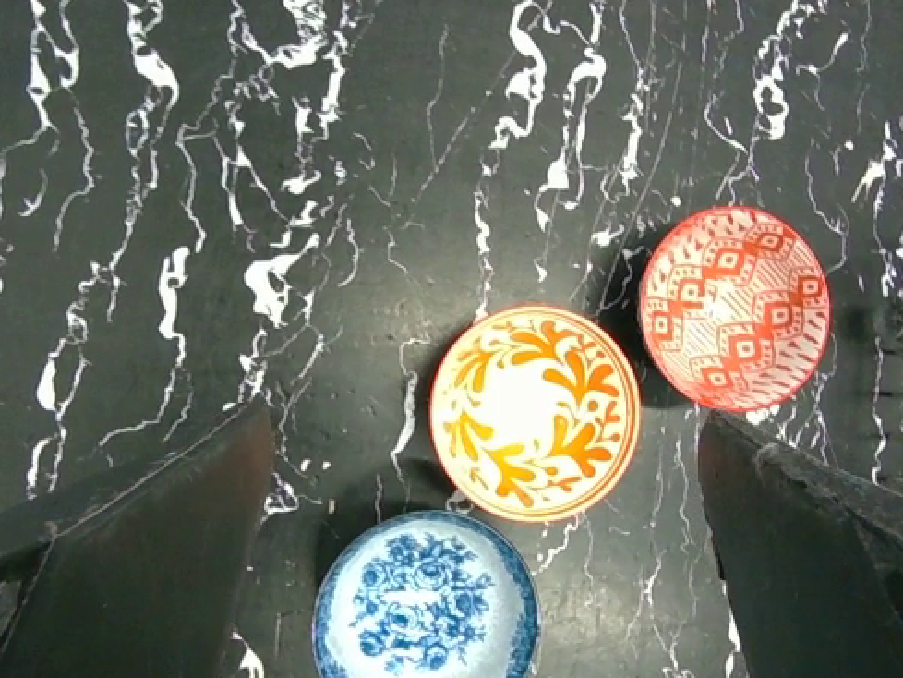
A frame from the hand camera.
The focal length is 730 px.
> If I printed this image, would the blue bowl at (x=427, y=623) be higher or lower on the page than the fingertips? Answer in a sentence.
In the image, the blue bowl at (x=427, y=623) appears lower than the fingertips.
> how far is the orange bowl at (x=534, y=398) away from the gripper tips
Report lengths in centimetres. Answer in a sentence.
The gap is 28.2 centimeters.
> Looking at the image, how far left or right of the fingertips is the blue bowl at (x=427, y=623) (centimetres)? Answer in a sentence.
My estimate is 3.5 centimeters left.
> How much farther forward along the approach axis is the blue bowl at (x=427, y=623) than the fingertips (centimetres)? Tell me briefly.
Close to 5.3 centimeters.
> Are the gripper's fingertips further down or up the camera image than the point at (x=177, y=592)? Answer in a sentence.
In the camera image, the gripper's fingertips appear further up.
